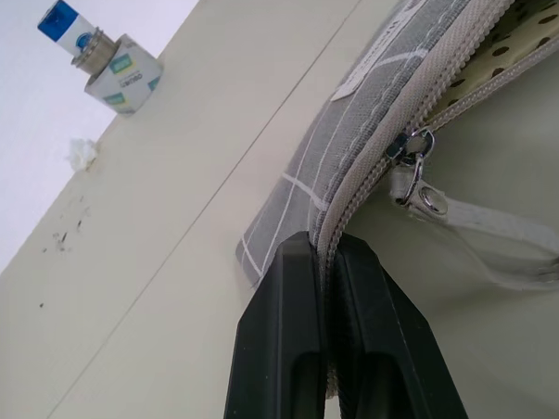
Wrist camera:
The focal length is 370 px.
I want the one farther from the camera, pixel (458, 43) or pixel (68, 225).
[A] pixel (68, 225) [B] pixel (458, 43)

[A]

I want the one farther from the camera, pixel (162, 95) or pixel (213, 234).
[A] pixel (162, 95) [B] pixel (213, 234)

[A]

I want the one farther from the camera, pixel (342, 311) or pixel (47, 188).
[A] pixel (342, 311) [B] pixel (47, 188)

[B]

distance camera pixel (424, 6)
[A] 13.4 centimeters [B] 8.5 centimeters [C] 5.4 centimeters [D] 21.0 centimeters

[B]

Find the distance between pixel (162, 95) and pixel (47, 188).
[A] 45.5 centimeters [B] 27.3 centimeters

[B]

